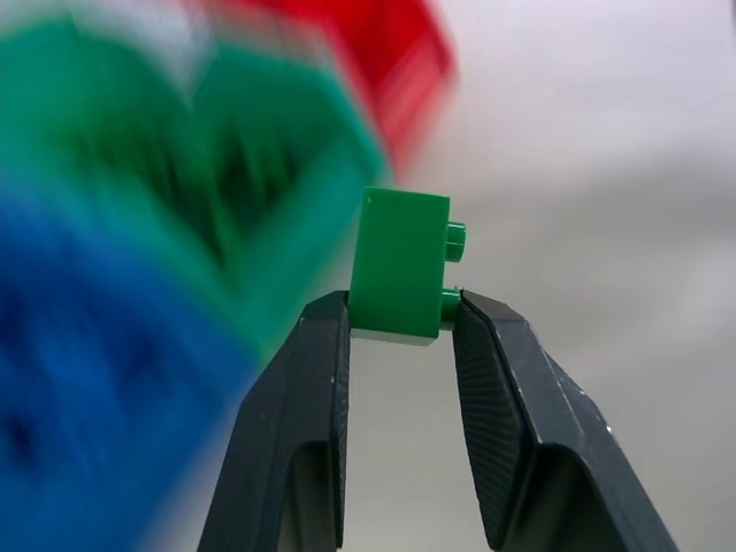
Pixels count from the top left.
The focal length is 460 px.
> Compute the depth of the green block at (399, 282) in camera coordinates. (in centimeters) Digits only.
9.2
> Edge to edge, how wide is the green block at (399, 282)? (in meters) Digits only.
0.018
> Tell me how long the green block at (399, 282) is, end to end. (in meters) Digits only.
0.032
